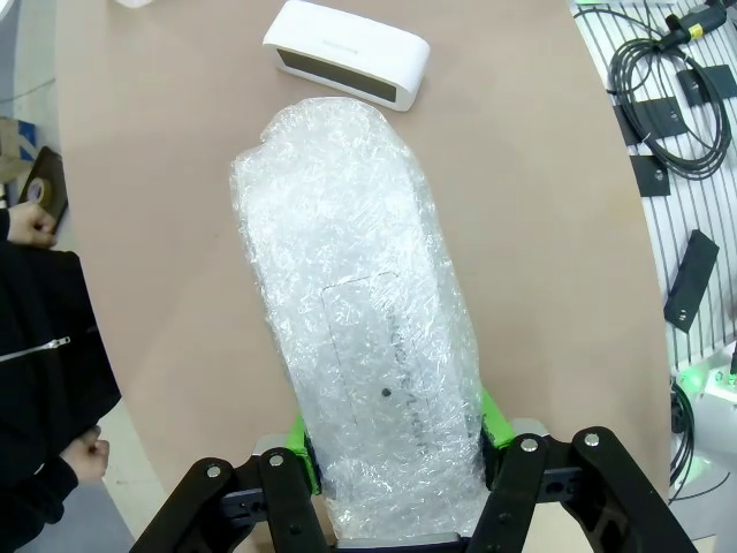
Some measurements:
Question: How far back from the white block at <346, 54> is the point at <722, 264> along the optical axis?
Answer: Relative to the camera, the point at <722, 264> is deeper than the white block at <346, 54> by 8.0 inches.

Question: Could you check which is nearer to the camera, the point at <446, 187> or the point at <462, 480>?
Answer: Of the point at <446, 187> and the point at <462, 480>, the shallower in depth is the point at <462, 480>.

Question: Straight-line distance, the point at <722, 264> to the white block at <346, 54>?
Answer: A string stretched from the point at <722, 264> to the white block at <346, 54> would measure 25.3 inches.

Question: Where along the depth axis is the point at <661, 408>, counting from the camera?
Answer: The depth of the point at <661, 408> is 15.1 inches.

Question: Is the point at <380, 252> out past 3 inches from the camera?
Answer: yes

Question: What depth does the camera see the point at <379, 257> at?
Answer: The point at <379, 257> has a depth from the camera of 4.3 inches.

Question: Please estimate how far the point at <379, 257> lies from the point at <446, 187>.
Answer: The segment joining the point at <379, 257> and the point at <446, 187> has a length of 11.1 inches.

